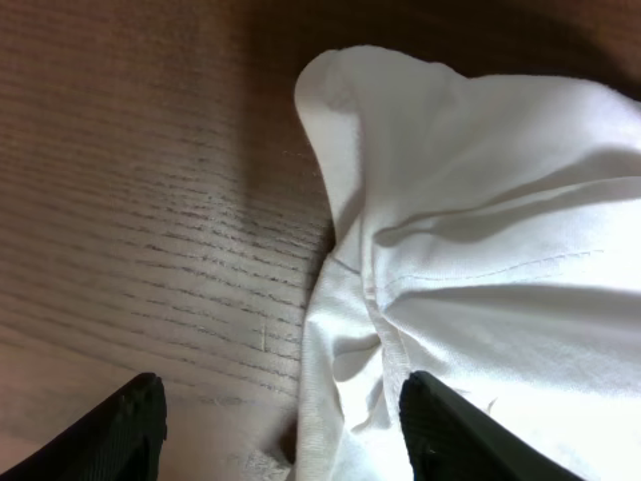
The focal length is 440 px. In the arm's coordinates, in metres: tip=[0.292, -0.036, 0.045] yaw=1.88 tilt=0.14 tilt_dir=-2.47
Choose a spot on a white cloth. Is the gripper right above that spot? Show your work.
White cloth: at (513, 279)
Where the gripper would land: (290, 287)
Error right in the image ≈ 0.069 m
Error up in the image ≈ 0.009 m
Image right, in the arm's axes = (cos(yaw), sin(yaw)) = (cos(1.88), sin(1.88)) = (-0.304, 0.953)
Image up, in the arm's axes = (-sin(yaw), cos(yaw)) = (-0.953, -0.304)
Move = error right * image right + error up * image up = 0.069 * (-0.304, 0.953) + 0.009 * (-0.953, -0.304) = (-0.030, 0.063) m
New position = tip + move = (0.292, -0.036) + (-0.030, 0.063) = (0.262, 0.027) m
Distance to move = sqrt((-0.030)^2 + 0.063^2) = 0.070 m
Lined up (within 0.02 m)? 0.070 >= 0.02, so no
